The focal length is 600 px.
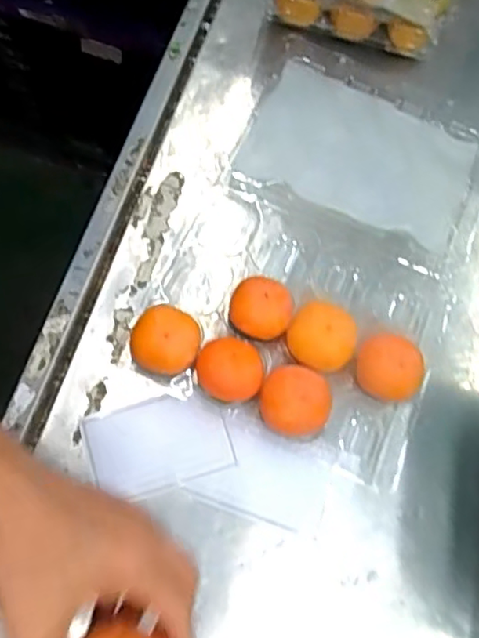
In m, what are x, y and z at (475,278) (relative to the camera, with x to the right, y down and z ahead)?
(0.194, -0.037, 0.517)

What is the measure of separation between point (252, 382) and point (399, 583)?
0.17m

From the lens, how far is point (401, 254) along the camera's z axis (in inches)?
19.79

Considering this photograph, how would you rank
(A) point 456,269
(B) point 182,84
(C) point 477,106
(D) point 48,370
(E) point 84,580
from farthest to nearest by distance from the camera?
(C) point 477,106 > (B) point 182,84 > (A) point 456,269 > (D) point 48,370 > (E) point 84,580

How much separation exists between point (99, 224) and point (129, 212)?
38mm

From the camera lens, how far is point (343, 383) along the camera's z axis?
0.47 meters

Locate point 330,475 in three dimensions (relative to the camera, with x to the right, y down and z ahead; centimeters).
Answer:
(6.6, 11.2, 47.1)

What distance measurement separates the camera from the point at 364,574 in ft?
1.51

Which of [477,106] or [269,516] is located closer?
[269,516]

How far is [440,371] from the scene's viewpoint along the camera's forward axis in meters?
0.49

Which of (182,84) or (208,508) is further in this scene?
(182,84)

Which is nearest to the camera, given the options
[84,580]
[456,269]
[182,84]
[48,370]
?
[84,580]

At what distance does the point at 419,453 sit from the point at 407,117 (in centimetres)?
30.5

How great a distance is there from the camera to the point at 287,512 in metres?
0.47

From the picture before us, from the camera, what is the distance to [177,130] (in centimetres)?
53.9

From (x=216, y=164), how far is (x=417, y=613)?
0.38 meters

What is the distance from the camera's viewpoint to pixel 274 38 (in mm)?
570

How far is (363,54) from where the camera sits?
1.901ft

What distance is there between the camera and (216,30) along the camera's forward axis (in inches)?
22.95

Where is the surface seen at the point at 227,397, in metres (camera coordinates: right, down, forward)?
(-0.010, 0.055, 0.453)

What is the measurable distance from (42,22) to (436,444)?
898 millimetres

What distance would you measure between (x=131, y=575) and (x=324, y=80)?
46.0 cm
